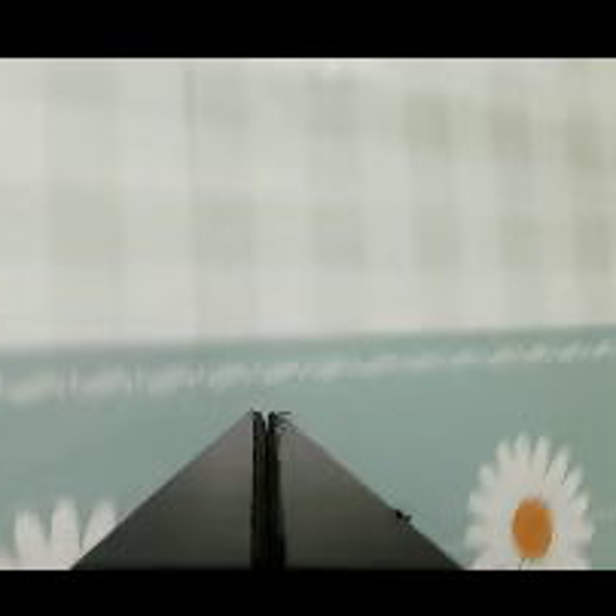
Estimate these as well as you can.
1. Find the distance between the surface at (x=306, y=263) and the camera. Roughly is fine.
Looks like 17 inches.
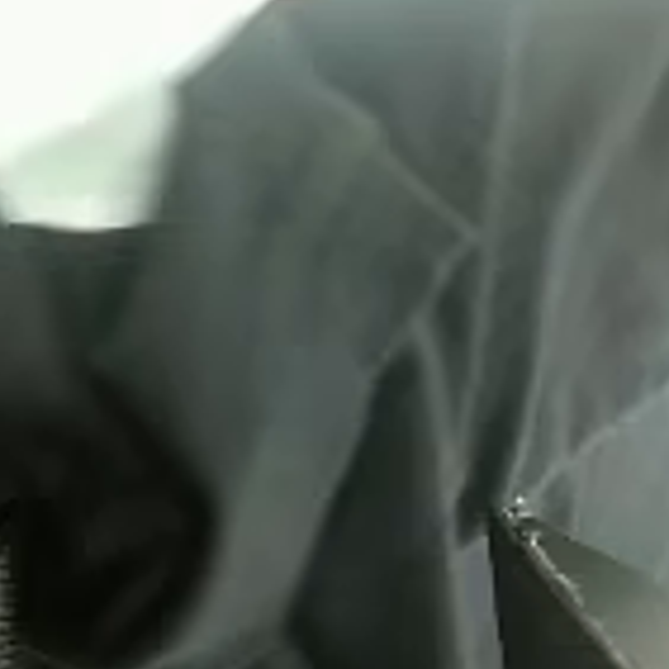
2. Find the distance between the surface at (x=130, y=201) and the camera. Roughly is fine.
Looks like 8 inches.
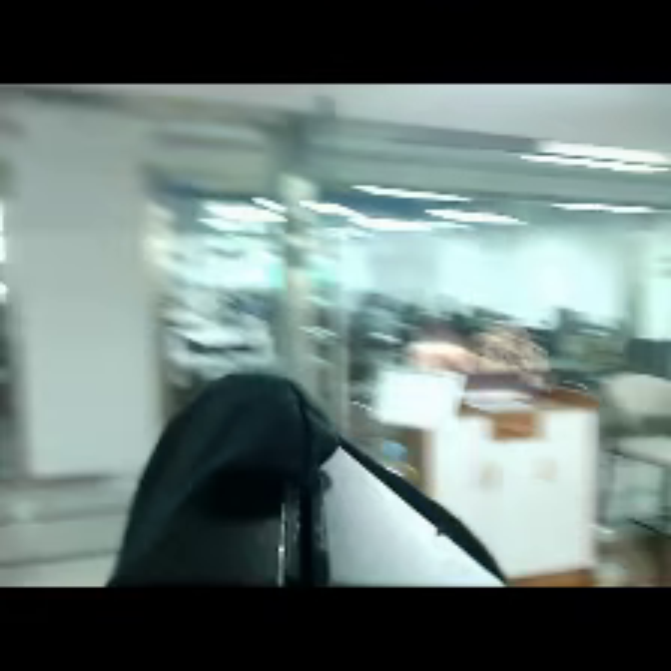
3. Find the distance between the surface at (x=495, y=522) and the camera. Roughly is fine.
Looks like 118 inches.
